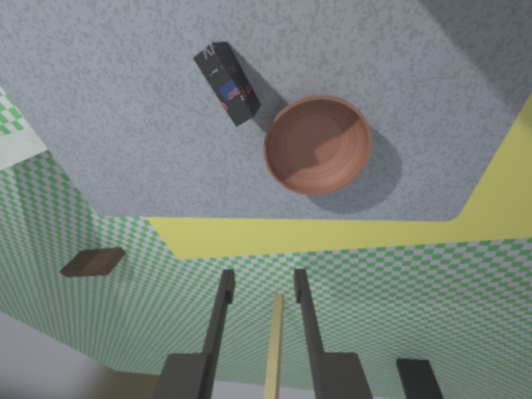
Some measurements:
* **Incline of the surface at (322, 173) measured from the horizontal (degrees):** 34°
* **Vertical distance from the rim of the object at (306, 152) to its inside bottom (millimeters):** 33 millimeters
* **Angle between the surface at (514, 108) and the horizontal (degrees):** 1°
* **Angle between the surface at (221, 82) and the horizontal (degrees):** 0°
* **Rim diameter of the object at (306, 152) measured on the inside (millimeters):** 124 millimeters
